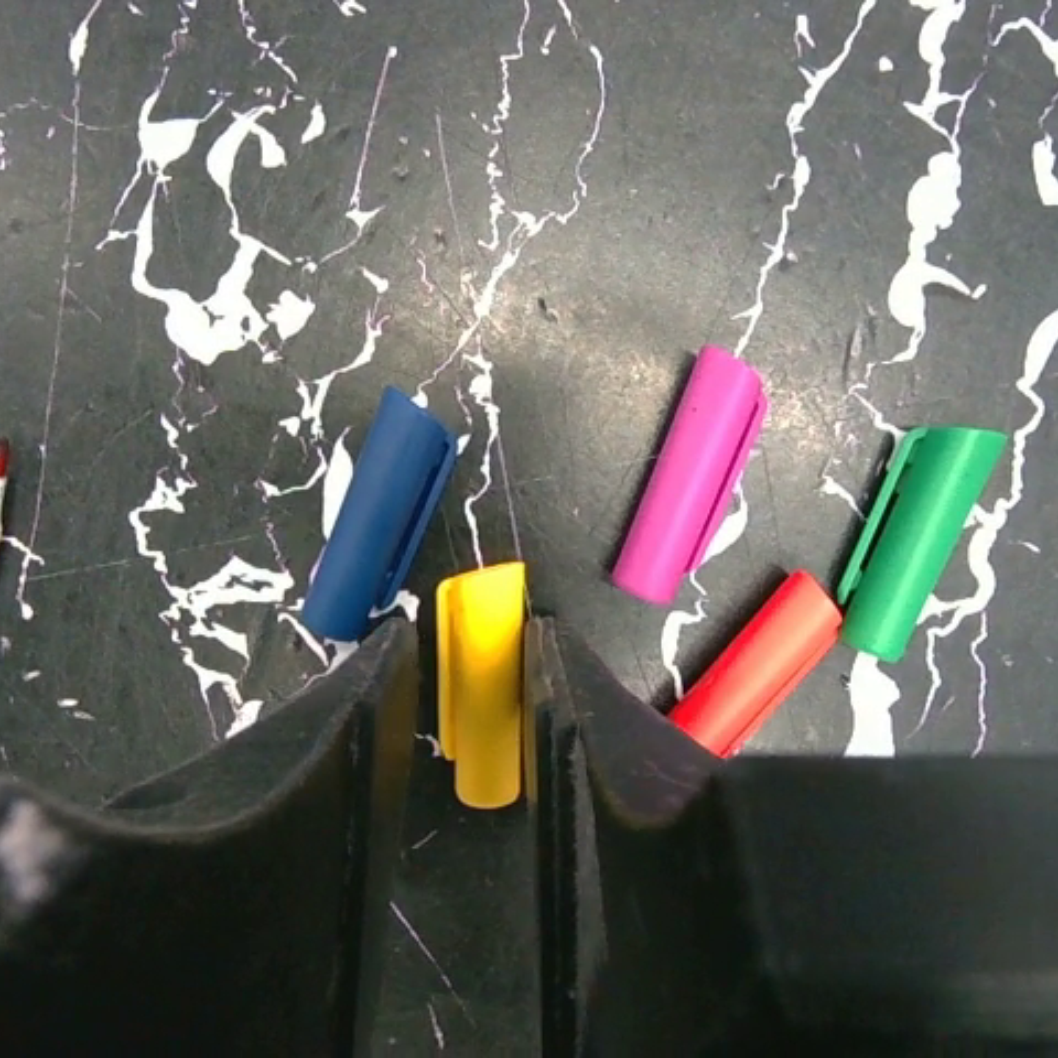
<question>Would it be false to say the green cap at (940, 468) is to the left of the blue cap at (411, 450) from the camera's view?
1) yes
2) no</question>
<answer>1)</answer>
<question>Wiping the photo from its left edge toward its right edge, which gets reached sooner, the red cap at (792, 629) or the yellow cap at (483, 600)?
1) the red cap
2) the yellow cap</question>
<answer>2)</answer>
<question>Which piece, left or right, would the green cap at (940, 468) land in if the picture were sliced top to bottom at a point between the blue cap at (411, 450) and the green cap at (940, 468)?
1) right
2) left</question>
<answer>1)</answer>
